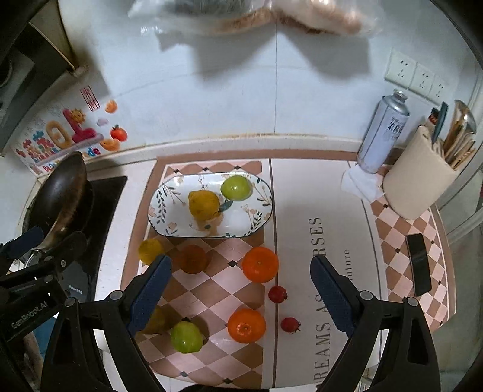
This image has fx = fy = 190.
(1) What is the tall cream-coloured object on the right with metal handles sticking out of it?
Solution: It is a utensil holder filled with kitchen tools.
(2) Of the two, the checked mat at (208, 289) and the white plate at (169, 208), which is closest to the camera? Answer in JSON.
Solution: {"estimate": "checked mat"}
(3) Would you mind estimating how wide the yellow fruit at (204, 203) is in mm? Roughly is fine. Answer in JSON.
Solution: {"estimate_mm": 60}
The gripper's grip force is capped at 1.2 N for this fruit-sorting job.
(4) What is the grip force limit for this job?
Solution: 1.2 N
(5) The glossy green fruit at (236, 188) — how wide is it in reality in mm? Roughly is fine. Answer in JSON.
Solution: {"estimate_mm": 59}
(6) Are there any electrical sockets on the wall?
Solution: Yes, there are white sockets on the wall at the right.
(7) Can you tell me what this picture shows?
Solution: A robot's black gripper reaches over a kitchen counter with fruit scattered on a checked surface and on a plate, with utensils and a pan nearby.
